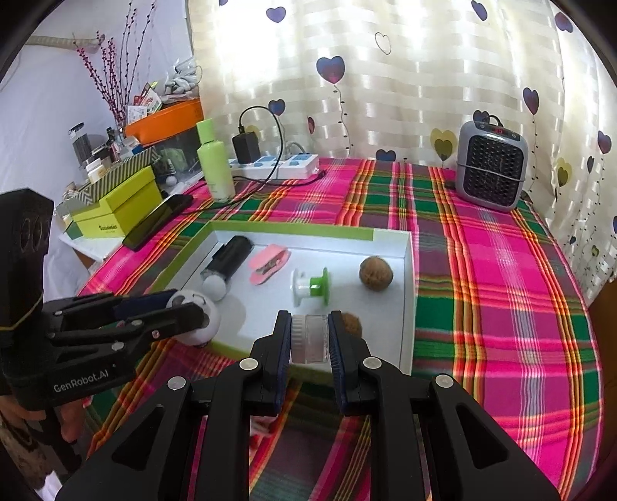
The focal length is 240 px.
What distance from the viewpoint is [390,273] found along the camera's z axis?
20.0cm

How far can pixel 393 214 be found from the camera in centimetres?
30.5

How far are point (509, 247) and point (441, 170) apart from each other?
24.7cm

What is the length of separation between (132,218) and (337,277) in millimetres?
450

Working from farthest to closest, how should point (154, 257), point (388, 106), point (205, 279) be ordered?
point (388, 106)
point (154, 257)
point (205, 279)

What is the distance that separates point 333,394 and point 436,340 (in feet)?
0.306

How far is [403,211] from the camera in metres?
0.308

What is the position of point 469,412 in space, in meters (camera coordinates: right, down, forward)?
(0.050, 0.047, 0.048)

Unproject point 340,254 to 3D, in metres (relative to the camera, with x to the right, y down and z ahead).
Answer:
(0.036, -0.005, 0.255)

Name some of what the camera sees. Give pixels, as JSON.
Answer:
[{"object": "small clear ridged jar", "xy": [311, 339]}]

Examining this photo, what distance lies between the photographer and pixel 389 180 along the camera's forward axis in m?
0.387

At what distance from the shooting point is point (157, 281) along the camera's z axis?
213 millimetres

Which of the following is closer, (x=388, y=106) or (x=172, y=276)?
(x=172, y=276)

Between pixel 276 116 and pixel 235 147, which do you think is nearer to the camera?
pixel 235 147

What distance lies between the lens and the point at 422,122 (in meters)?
0.411

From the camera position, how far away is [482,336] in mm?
157

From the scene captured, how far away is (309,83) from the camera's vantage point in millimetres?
426

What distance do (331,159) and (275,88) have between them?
0.236 m
